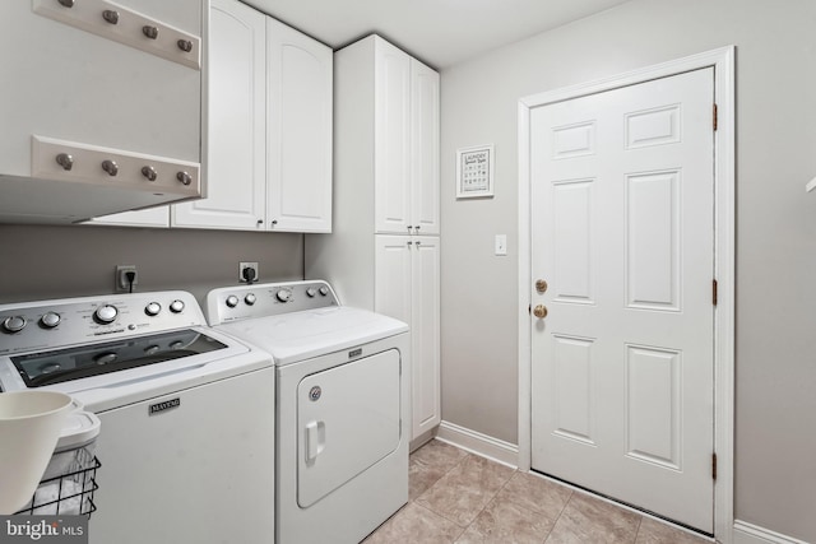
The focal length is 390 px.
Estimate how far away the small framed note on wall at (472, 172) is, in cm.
239.6
